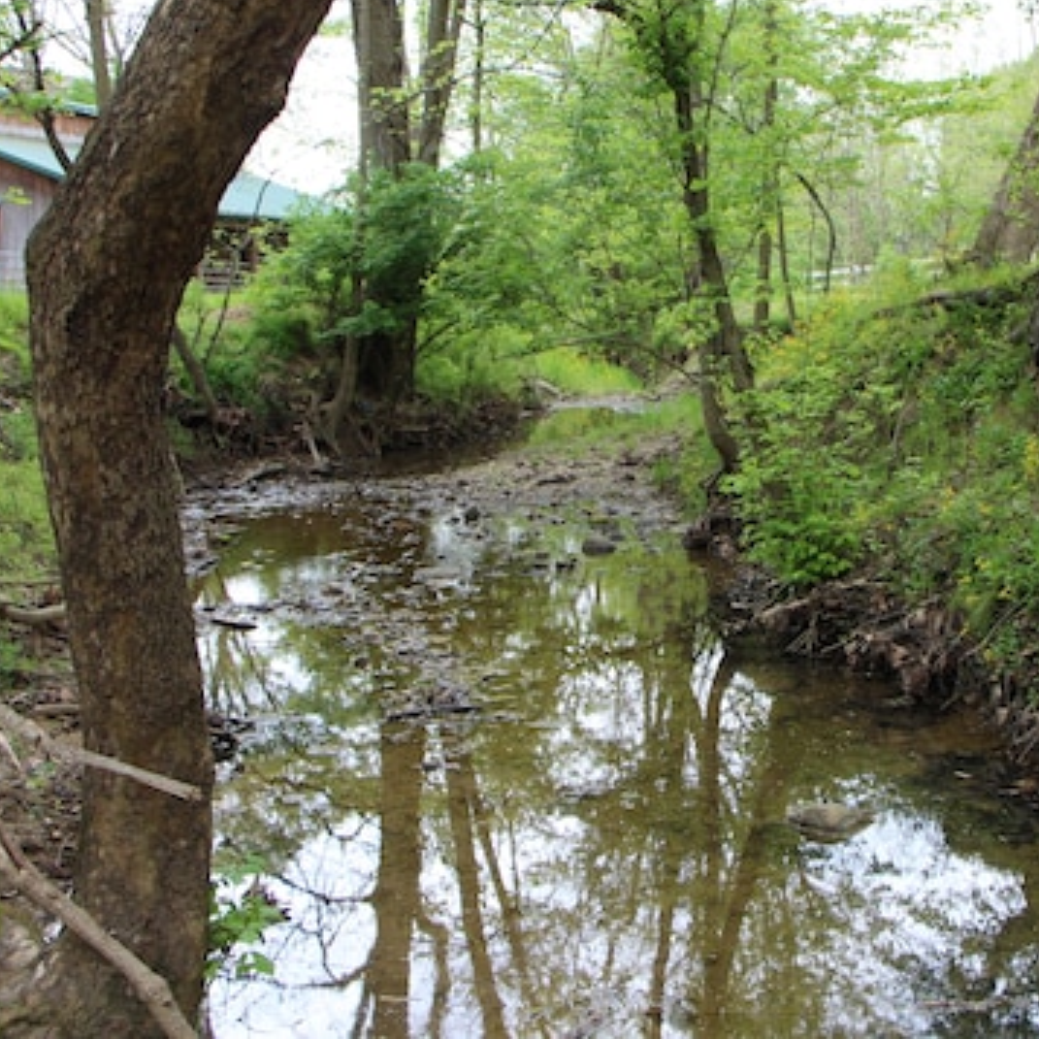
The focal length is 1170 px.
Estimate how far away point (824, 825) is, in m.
5.066
